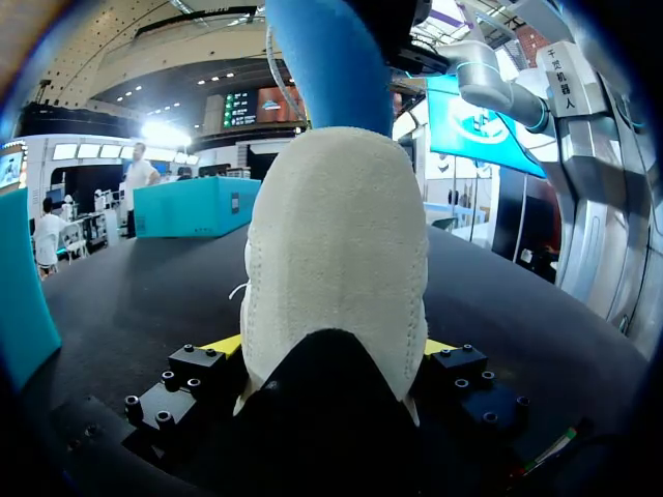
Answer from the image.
[request] What distance separates the surface at 498,174 from the camera?
[reply] 1.4 m
[request] Next: depth of the surface at 193,218 minus depth of the surface at 376,189.
[reply] 0.4 m
[request] Given the surface at 217,158 and the surface at 480,140, return the one farther from the camera.
[reply] the surface at 217,158
[request] Give me the range from the camera to the surface at 430,199.
[reply] 4.1 m
